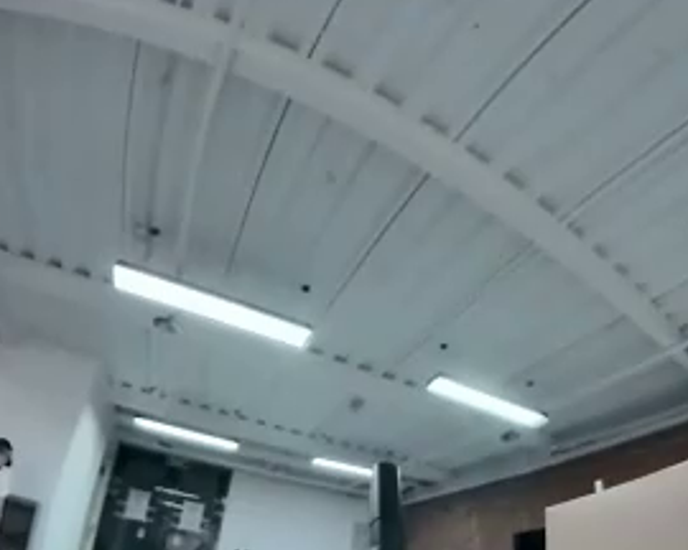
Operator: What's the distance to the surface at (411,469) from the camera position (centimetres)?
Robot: 466.5 centimetres
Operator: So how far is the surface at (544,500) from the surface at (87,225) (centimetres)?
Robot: 512.4 centimetres
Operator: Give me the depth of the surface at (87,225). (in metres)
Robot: 2.515 metres
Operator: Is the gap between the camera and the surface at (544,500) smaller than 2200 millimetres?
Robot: no
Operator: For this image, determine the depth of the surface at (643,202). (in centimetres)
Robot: 179.7 centimetres
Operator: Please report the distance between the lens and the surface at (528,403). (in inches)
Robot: 135.8 inches
